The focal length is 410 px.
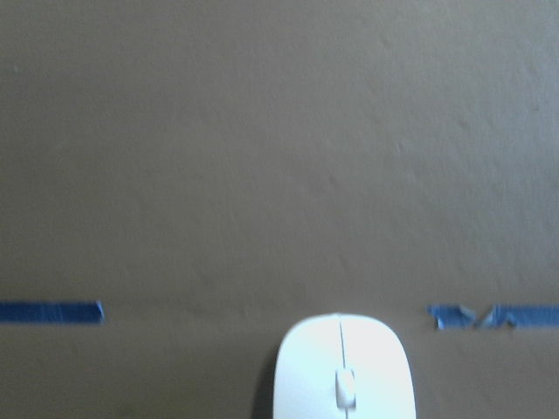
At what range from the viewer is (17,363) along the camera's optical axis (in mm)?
175

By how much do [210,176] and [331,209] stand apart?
0.06 meters

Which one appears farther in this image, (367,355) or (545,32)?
(545,32)

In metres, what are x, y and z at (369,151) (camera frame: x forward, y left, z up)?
(0.185, -0.041, 0.028)

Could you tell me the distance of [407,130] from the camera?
186mm

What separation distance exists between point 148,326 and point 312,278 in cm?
7.5

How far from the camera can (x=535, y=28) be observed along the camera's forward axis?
0.627 ft

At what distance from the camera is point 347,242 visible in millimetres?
182

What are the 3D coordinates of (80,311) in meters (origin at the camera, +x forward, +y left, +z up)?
(0.177, 0.087, -0.043)

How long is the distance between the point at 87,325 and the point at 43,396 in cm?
3.6

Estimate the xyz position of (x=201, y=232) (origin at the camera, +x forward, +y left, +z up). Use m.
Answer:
(0.181, 0.035, -0.009)

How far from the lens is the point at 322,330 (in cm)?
16.6

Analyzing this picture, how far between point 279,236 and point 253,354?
0.173 ft

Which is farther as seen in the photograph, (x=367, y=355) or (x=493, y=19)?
(x=493, y=19)

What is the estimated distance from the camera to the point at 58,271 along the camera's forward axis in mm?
178

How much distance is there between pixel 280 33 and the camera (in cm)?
18.8

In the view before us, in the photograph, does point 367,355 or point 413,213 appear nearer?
point 367,355

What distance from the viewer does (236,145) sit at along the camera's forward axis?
18.4 cm

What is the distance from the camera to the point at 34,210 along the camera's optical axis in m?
0.18

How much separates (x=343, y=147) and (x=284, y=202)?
0.04m

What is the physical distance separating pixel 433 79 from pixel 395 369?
0.424ft
